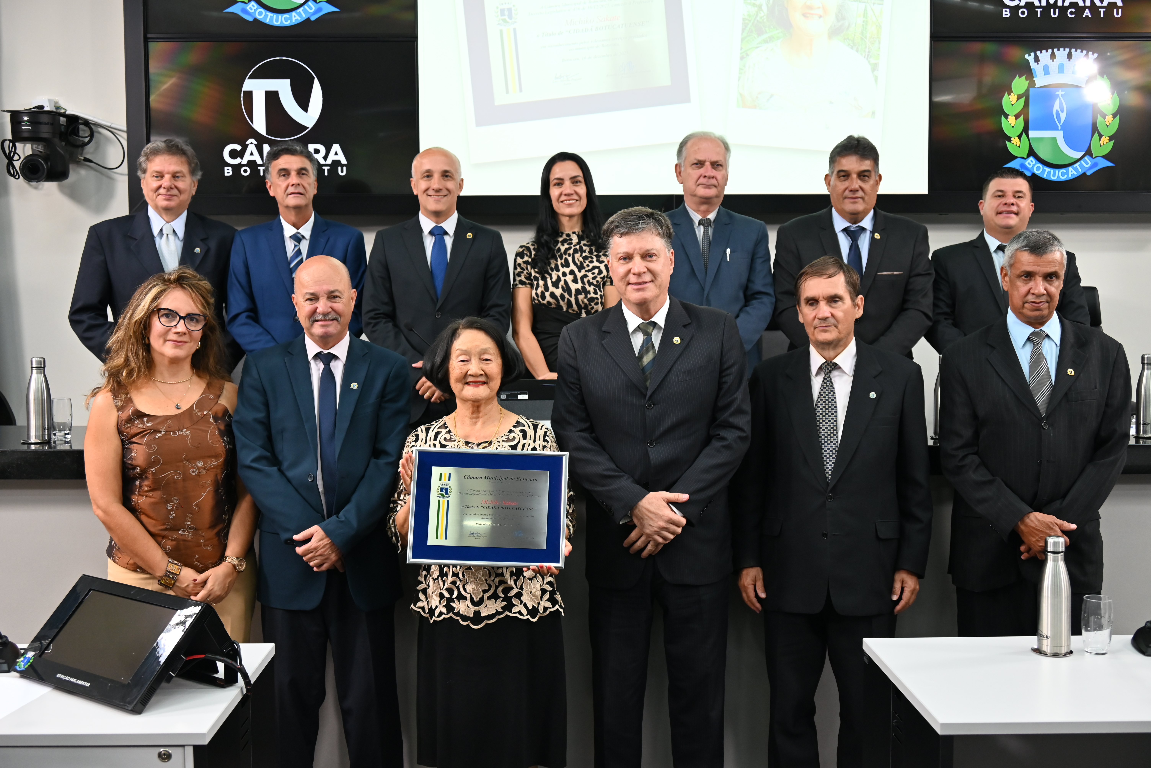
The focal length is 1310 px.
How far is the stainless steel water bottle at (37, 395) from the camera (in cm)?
401.1
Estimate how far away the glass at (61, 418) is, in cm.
388.1
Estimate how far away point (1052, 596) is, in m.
2.894
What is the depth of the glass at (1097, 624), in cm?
288.9
